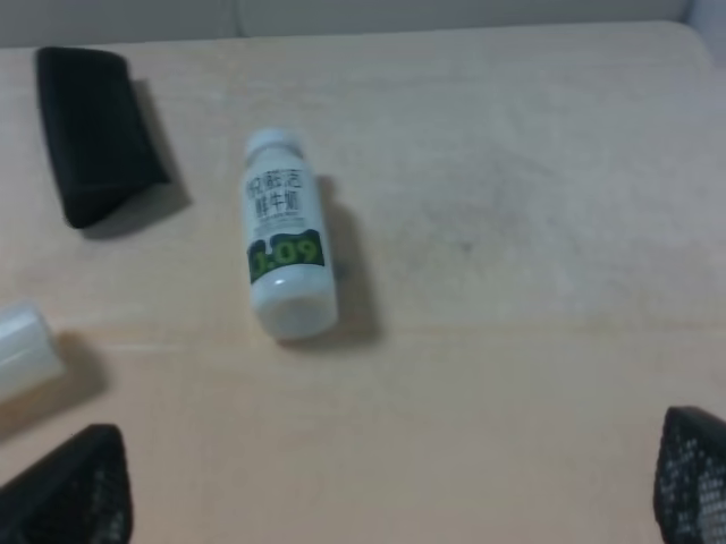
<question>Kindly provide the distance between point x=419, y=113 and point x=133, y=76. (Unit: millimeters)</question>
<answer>Somewhere around 261 mm.</answer>
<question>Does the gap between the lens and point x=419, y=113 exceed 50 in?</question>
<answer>Nope.</answer>
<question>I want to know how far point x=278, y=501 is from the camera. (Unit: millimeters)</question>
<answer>It's about 362 mm away.</answer>
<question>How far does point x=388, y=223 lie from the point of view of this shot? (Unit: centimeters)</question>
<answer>Depth: 49.4 cm.</answer>
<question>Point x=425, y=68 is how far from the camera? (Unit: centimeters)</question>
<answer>Roughly 61.7 cm.</answer>
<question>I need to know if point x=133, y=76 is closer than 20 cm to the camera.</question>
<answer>Nope.</answer>
